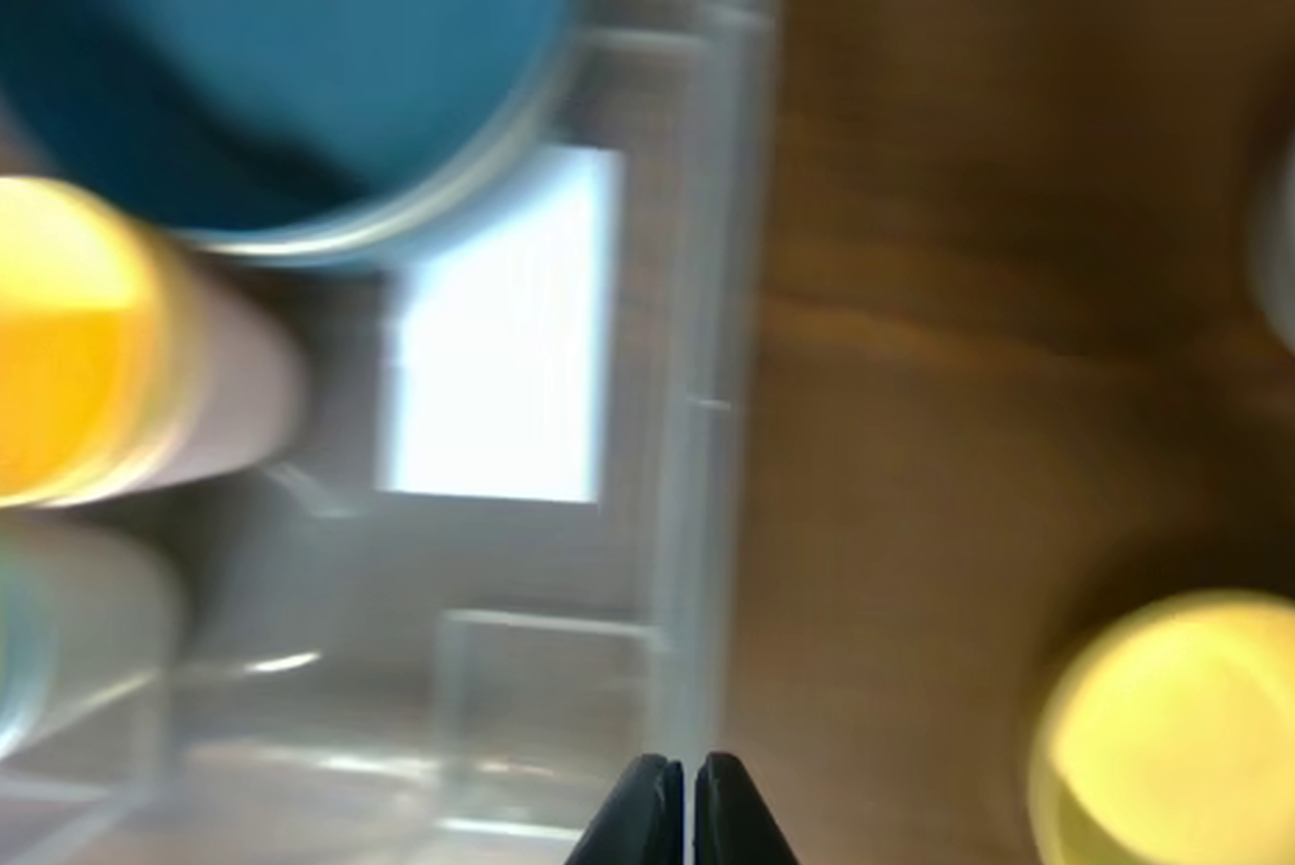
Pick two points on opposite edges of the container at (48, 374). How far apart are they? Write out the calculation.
True size ≈ 7.4 cm
Edge pixels: (48, 182), (60, 504)
Size in the image = sqrt((60 - 48)^2 + (504 - 182)^2) = 322 px
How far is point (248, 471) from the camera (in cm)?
31.4
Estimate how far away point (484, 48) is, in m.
0.285
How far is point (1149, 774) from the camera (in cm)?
30.5
